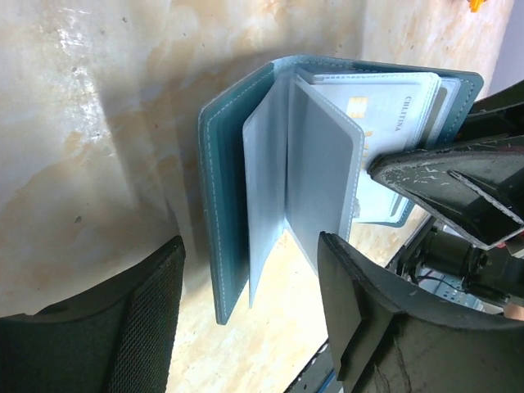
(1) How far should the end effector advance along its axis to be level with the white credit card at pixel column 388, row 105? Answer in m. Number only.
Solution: 0.049
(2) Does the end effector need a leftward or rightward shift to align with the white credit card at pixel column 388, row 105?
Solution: right
